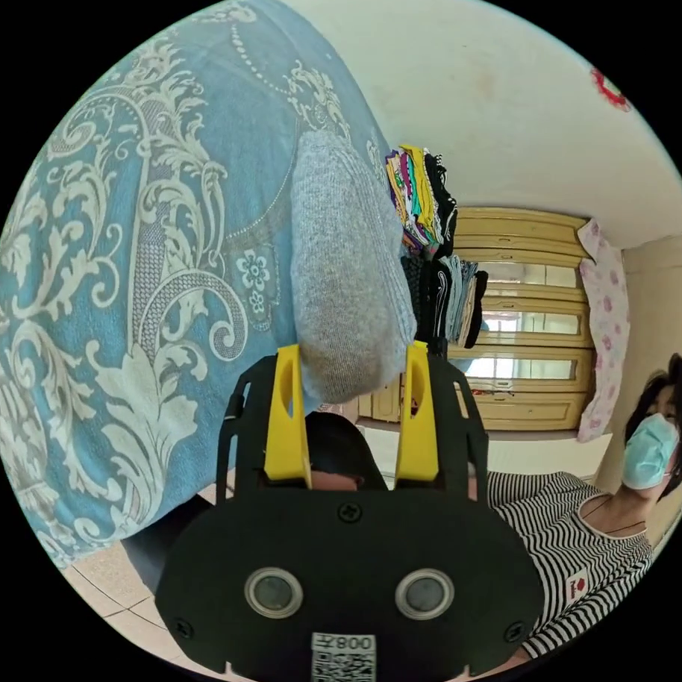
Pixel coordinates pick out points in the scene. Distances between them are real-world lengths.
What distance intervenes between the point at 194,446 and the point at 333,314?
0.13 m

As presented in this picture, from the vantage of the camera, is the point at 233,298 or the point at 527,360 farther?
the point at 527,360

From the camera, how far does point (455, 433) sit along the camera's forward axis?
0.223ft

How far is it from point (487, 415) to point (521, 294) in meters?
0.92

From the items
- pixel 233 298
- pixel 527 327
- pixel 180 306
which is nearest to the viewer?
pixel 180 306

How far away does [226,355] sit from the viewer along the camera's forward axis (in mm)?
131

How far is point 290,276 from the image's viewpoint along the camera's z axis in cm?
19.4

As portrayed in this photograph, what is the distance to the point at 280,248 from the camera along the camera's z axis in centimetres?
18.1

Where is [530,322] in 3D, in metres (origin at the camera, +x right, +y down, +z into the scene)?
(1.292, -0.145, 1.064)

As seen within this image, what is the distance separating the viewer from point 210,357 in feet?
0.39

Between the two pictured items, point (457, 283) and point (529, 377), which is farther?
point (529, 377)

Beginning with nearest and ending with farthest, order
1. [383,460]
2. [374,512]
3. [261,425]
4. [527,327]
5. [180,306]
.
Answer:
1. [374,512]
2. [261,425]
3. [180,306]
4. [527,327]
5. [383,460]

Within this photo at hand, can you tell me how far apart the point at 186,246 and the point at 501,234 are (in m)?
1.65

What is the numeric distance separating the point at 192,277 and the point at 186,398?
2.88 inches

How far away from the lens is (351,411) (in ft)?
5.30

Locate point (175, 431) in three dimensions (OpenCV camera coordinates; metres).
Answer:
(-0.094, 0.049, 0.089)

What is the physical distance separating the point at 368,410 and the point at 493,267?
4.858ft

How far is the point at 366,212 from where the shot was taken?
0.20m

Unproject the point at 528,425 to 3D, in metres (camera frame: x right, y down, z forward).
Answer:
(1.435, 0.630, 1.111)

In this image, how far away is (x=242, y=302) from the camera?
145 millimetres

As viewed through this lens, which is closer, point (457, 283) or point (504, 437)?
point (457, 283)

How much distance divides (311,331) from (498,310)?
1.50 meters

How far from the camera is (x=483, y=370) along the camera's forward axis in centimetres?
126.6
